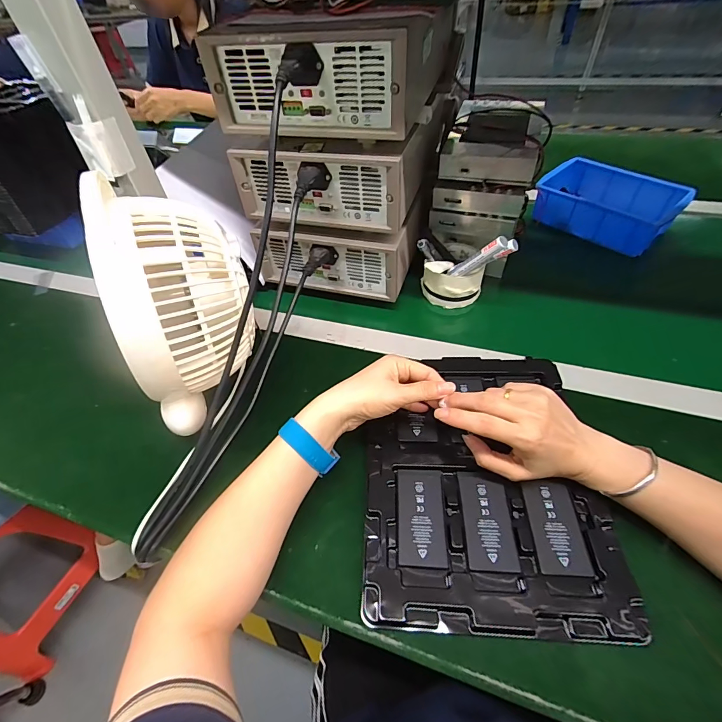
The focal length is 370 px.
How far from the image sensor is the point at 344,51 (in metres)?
0.340

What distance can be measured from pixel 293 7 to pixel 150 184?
23.8cm

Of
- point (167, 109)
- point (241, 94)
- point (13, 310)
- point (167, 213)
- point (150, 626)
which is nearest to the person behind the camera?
point (150, 626)

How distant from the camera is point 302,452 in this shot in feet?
1.090

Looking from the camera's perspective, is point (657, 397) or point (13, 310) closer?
point (657, 397)

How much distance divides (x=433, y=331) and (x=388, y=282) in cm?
13.1

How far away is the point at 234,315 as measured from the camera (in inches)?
14.35

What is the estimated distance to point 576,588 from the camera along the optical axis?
1.026ft

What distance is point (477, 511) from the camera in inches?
13.91

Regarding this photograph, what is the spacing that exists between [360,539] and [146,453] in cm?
25.9

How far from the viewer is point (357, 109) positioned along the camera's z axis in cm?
37.2

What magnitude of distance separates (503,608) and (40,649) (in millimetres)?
1141

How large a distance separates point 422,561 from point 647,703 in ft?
0.576

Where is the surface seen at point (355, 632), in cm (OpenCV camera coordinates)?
(-0.4, 22.4, 31.1)

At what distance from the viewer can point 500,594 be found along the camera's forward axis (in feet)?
1.031

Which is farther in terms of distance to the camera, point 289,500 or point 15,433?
point 15,433

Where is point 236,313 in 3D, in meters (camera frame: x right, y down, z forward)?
(-0.123, -0.047, 0.366)

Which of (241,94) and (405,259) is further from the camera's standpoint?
(405,259)

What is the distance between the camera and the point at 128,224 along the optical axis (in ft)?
1.028

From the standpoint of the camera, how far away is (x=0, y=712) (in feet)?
2.691

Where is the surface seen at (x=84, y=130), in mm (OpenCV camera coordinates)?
(-267, -222, 353)

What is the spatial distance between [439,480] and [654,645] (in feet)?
0.635

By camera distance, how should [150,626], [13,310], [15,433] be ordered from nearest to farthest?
[150,626] < [15,433] < [13,310]
